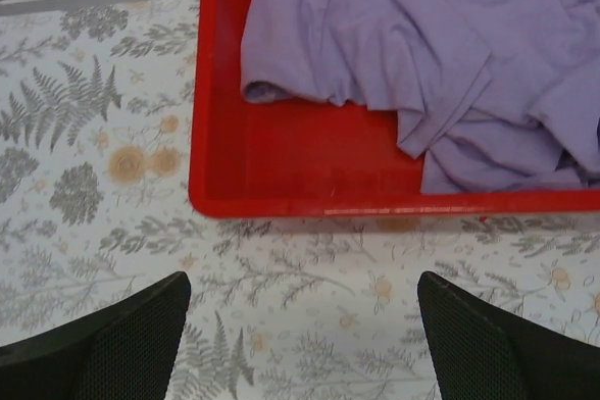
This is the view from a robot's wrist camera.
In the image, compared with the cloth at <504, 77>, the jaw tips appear lower.
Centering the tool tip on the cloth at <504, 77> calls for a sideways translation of 14.6 cm right.
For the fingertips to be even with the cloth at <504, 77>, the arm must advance 19.3 cm.
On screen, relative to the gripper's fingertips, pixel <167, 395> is lower.
